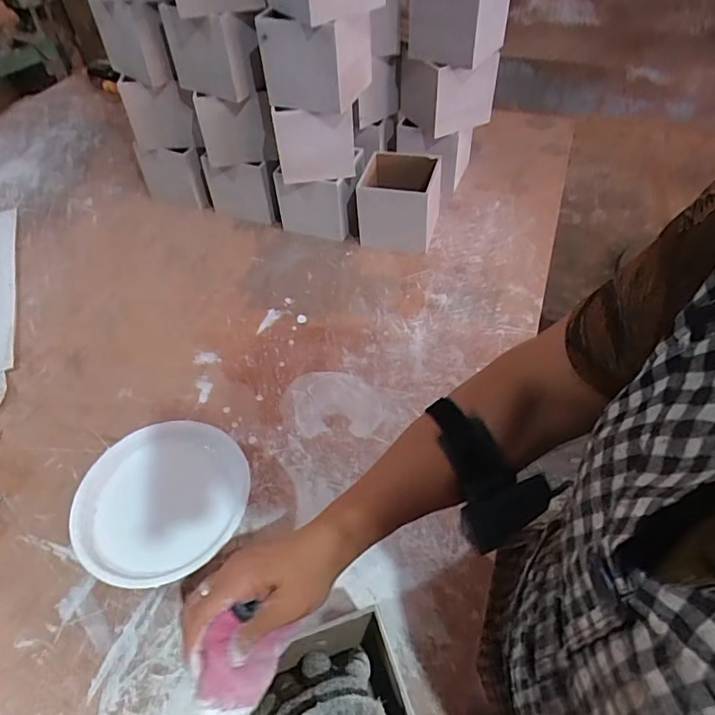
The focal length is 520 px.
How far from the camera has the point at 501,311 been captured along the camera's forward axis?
73.8cm

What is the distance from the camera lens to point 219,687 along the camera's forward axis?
32.8 cm

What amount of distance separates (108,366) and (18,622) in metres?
0.32

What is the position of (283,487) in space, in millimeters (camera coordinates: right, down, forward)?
(-83, 144, 584)

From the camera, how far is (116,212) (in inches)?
37.53

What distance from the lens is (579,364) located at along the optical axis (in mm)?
344

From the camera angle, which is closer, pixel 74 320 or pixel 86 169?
pixel 74 320

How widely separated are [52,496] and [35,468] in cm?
4.8

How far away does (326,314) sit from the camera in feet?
2.50

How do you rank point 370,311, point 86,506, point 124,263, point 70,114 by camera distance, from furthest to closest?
point 70,114 → point 124,263 → point 370,311 → point 86,506

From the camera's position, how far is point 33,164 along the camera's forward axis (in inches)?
42.07

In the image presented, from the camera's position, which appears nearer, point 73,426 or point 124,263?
point 73,426

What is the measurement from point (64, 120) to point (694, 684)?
1.41 meters

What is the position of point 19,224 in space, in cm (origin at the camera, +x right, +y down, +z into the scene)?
(-59.4, -23.4, 92.3)

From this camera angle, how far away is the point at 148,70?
82.3 cm

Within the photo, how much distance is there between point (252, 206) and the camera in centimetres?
89.8

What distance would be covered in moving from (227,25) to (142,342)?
0.43 meters

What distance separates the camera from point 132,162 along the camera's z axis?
1022 mm

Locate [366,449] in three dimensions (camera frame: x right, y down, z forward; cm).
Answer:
(1.0, 10.6, 60.8)

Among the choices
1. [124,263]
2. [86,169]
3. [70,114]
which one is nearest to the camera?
[124,263]

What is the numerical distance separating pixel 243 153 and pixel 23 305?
0.41 metres

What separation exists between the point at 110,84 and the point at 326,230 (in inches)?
31.28

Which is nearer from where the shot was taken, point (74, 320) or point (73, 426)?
point (73, 426)
